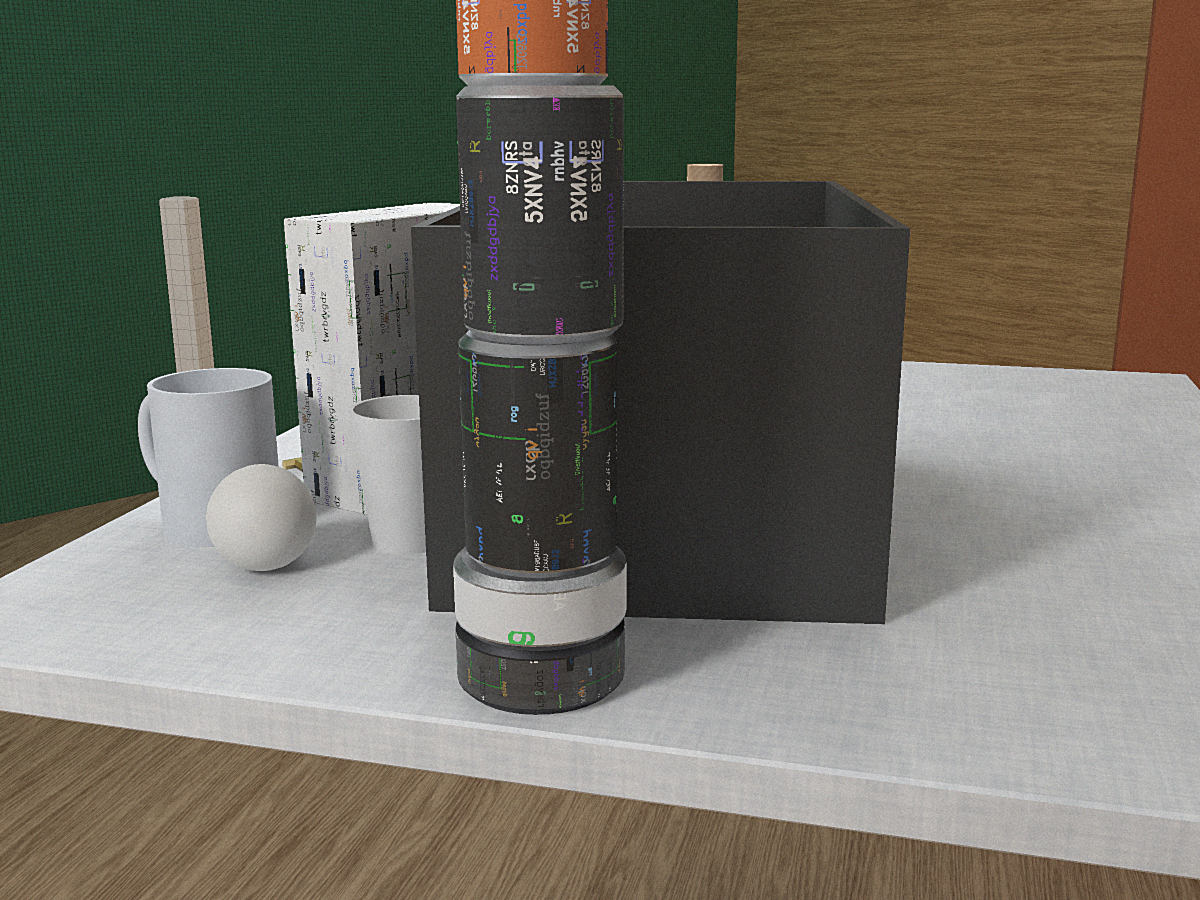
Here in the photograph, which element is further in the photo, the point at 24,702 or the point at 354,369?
the point at 354,369

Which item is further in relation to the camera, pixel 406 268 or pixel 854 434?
pixel 406 268

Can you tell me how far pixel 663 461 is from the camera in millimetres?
674

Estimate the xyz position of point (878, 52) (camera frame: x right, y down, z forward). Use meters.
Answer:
(0.972, -1.387, 4.281)

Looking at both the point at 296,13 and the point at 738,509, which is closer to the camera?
the point at 738,509

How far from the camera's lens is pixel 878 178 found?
437.7 centimetres

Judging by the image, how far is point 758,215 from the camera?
999 mm

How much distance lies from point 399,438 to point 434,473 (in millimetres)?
91

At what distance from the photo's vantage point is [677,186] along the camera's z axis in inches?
39.26

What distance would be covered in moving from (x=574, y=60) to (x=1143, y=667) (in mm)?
420

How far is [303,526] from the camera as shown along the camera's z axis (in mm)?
754

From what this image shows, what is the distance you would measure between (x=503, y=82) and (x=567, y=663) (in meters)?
0.265

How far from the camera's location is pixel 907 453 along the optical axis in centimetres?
102.0

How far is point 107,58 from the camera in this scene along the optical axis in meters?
3.201

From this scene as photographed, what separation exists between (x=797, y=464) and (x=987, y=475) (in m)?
0.351

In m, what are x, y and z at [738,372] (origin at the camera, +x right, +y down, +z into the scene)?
(0.074, -0.041, 0.657)

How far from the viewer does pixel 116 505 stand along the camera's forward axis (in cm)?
340.4
